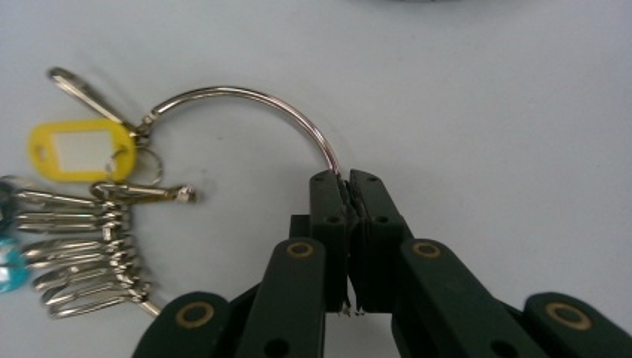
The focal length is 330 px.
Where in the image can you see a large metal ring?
(246, 94)

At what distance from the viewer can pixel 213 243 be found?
120 millimetres

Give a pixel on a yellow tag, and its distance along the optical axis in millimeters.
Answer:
[82, 149], 111 millimeters

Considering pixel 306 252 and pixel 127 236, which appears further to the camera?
pixel 127 236

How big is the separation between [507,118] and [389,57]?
4.5 cm

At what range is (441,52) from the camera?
4.26 inches

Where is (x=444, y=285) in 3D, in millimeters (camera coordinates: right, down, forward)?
(24, 20, 59)

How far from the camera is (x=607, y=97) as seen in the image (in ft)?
0.348

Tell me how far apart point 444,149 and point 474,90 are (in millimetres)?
22

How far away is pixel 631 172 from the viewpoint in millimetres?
108

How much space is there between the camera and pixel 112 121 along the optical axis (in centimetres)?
10.6

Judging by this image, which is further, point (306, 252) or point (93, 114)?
point (93, 114)

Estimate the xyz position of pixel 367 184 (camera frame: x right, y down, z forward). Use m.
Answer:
(0.014, 0.002, 0.087)

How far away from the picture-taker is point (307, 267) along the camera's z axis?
6.4cm

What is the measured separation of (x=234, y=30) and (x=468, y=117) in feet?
0.281

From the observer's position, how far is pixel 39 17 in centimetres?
11.6

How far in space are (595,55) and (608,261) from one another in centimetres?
7.0

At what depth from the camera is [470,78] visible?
108mm
